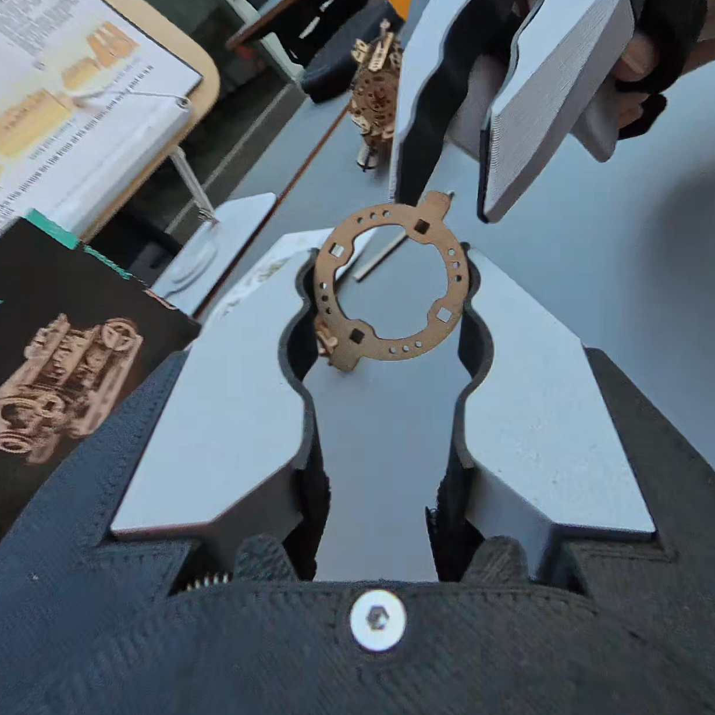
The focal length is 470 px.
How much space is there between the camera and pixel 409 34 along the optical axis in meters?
0.151

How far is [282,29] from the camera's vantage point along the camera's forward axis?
2367mm

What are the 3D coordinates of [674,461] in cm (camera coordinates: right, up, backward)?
(4.9, -1.5, -7.0)

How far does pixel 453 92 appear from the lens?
140 mm

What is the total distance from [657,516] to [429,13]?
16.5 centimetres

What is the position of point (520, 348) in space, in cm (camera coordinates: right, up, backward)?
(3.3, 0.3, -9.2)

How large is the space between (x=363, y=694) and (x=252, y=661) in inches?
0.46

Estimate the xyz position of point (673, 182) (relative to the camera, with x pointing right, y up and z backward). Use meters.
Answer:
(0.158, 0.088, -0.212)

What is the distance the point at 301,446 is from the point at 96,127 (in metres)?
0.479

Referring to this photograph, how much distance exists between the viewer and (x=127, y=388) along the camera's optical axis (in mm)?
419

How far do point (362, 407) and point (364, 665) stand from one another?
221 mm

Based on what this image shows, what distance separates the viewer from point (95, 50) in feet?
1.409

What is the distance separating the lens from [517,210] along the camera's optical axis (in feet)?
0.899

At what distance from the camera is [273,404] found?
8.5 centimetres

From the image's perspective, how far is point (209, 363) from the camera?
0.094 meters

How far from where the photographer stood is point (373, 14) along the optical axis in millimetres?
615
